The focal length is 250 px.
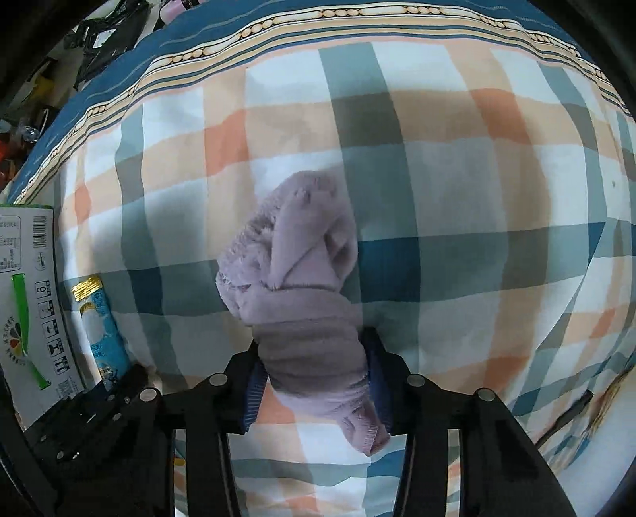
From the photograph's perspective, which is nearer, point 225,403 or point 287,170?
point 225,403

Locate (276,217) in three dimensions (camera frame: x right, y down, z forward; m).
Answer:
(-0.015, -0.021, 0.095)

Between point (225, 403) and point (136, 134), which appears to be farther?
point (136, 134)

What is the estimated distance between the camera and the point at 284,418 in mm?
123

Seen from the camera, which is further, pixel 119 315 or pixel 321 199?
pixel 119 315

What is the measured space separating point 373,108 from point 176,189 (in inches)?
4.18

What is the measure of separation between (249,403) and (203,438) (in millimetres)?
24

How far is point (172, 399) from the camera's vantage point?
0.215 feet

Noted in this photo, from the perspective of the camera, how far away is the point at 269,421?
4.92 inches

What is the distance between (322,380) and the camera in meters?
0.089

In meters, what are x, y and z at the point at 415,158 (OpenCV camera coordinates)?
(0.044, -0.050, 0.095)

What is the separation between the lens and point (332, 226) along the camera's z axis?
0.312ft

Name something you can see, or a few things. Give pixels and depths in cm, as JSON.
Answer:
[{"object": "squashy lilac sock", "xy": [294, 274], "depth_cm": 9.1}]

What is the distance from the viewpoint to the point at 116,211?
0.377 ft

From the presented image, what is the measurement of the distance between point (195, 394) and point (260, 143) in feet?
0.352

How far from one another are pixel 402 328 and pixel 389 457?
0.329 feet

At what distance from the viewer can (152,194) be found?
0.362ft

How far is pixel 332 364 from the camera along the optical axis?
8.9 cm
